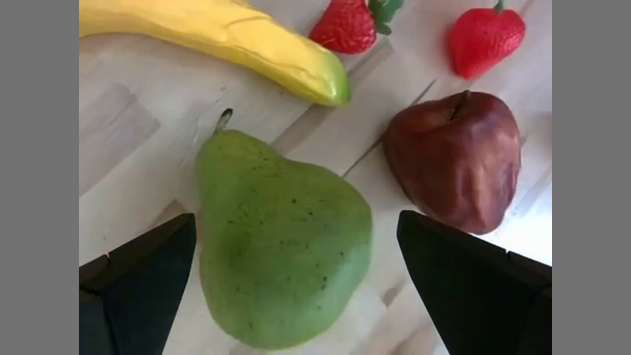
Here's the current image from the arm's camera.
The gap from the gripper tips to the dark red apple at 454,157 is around 8.7 cm.
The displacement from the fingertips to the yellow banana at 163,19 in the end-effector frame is 5.5 cm to the left, 6.9 cm up and 4.5 cm forward.
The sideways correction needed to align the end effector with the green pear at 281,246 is 0.8 cm to the left.
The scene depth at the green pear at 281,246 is 10.5 cm.
